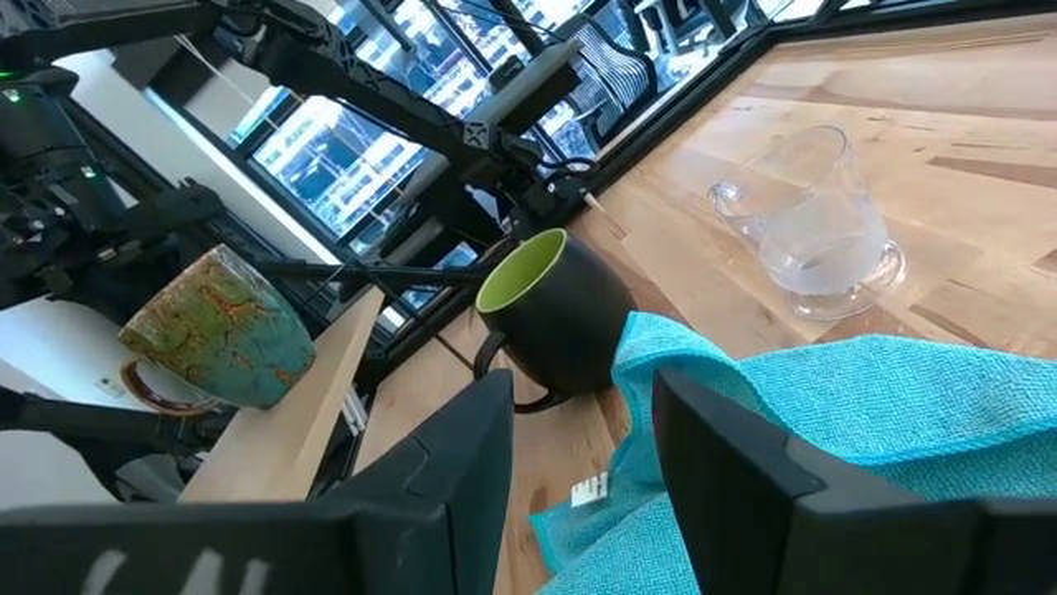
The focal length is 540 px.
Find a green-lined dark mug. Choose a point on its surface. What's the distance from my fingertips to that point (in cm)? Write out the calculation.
Where the fingertips would meet: at (591, 390), depth: about 10.9 cm
Green-lined dark mug: at (555, 304), depth: about 35.7 cm
Forward = object depth - fingertip depth = 35.7 - 10.9 = 24.8 cm
Right of the fingertips: about 0.0 cm
Down from the fingertips: about -1.5 cm
Distance = sqrt(forward^2 + right^2 + down^2) = sqrt(24.8^2 + 0.0^2 + (-1.5)^2) = 24.8 cm
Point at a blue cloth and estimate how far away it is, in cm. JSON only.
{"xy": [930, 412], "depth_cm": 20.3}
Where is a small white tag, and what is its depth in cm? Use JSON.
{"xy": [592, 488], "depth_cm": 32.2}
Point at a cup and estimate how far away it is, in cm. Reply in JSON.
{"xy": [218, 329], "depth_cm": 38.7}
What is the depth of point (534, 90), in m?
1.050
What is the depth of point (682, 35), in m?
3.337
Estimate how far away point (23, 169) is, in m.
0.347
